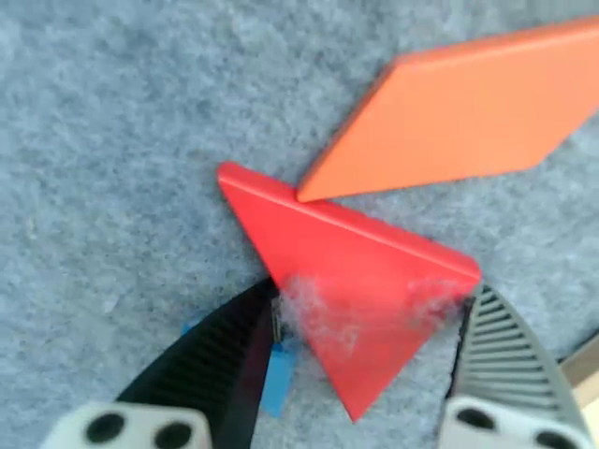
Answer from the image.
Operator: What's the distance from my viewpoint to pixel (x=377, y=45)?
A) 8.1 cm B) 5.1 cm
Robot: A
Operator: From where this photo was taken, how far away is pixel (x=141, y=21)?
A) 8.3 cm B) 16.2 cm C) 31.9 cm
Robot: A
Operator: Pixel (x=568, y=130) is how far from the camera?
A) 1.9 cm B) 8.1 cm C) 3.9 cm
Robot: B
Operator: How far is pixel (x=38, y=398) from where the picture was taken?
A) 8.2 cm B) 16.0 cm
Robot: B
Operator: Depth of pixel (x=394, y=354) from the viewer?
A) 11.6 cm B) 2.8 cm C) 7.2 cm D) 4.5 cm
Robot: A
